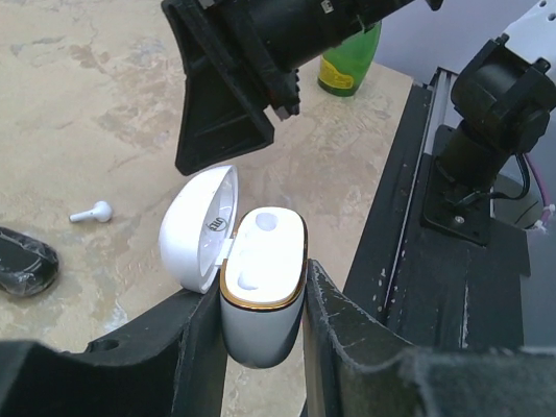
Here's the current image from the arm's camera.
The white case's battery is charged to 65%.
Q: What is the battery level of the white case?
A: 65%
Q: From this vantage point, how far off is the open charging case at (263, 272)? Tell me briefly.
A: Close to 4.3 inches.
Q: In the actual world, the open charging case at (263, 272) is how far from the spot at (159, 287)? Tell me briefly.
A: approx 8.6 inches
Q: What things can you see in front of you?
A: I can see an open white earbud case, a loose white earbud, a shiny dark object, a green object with a yellow label, black robot arm parts and a tan stone-look surface.
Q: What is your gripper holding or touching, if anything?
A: A white earbud case with its lid open.
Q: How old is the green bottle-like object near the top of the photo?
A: Can't tell from the photo.
